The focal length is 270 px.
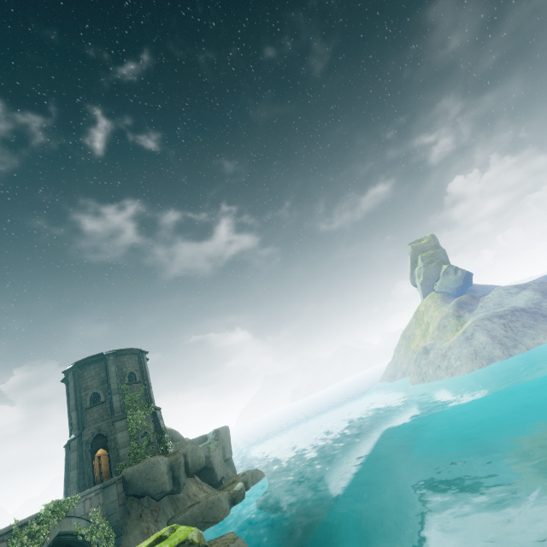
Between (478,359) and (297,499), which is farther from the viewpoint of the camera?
(297,499)

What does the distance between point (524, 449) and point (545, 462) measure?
5.99 ft

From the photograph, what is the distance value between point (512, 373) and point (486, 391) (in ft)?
10.5

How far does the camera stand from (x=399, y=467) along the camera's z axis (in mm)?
29172

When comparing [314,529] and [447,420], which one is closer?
[314,529]

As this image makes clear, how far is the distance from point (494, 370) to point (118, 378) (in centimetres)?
3650

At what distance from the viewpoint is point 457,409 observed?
26.7 metres

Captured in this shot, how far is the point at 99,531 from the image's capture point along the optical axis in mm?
15359

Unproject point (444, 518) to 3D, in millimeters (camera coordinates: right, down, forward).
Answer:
(13266, 18955, 21172)

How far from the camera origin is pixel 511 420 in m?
23.0

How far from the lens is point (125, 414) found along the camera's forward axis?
883 inches

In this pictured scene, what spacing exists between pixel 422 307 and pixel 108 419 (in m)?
59.4

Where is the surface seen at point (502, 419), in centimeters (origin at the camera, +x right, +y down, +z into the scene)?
(1979, 1261, 2367)

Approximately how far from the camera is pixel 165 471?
1997 centimetres

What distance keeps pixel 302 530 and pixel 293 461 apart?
123ft

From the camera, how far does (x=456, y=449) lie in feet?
76.1

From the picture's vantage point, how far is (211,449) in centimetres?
2612

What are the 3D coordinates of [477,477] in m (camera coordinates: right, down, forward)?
(15.47, 15.47, 20.75)

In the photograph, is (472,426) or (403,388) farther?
(403,388)

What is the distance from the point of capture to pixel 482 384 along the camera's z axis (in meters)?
27.5

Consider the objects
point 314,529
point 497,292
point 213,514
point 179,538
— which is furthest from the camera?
point 497,292

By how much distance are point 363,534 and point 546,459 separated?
1546cm

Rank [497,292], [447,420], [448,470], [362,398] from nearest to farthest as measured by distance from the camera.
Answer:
1. [448,470]
2. [447,420]
3. [497,292]
4. [362,398]
